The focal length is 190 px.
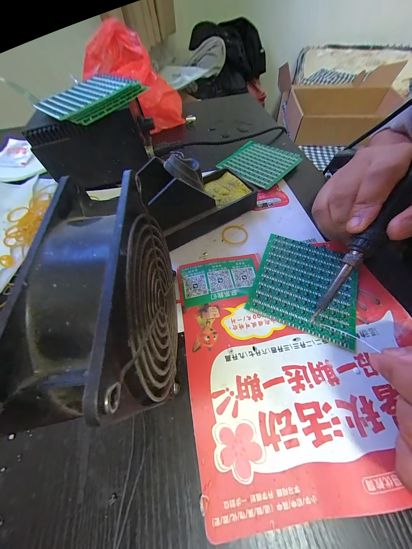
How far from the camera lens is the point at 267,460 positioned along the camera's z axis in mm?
130

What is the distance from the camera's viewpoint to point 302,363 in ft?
0.52

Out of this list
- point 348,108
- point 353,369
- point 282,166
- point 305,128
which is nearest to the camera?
point 353,369

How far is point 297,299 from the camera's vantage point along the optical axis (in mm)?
183

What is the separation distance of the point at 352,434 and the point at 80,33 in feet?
2.52

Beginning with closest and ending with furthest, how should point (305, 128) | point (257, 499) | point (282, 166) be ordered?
point (257, 499) → point (282, 166) → point (305, 128)

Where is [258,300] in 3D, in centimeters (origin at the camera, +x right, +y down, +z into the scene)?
(5.1, 2.5, 18.4)

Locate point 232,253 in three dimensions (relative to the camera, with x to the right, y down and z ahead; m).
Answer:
(0.030, -0.025, 0.220)

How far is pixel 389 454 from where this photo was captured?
0.12 metres

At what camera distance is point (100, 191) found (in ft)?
0.96

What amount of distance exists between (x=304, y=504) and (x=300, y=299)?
0.455 ft

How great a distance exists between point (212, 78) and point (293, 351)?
1446 mm

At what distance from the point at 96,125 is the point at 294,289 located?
0.30 meters

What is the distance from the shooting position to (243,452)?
0.434 feet

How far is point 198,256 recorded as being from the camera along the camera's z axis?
220 millimetres

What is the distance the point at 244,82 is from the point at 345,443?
1729 mm

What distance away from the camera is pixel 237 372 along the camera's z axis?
15.2cm

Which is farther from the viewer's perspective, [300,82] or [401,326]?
[300,82]

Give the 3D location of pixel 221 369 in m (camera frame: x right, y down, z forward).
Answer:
(0.012, 0.078, 0.154)

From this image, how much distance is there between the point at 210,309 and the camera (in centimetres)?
18.4

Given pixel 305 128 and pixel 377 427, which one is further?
pixel 305 128

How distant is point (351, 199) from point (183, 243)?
0.17 meters

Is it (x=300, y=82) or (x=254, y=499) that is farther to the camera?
(x=300, y=82)
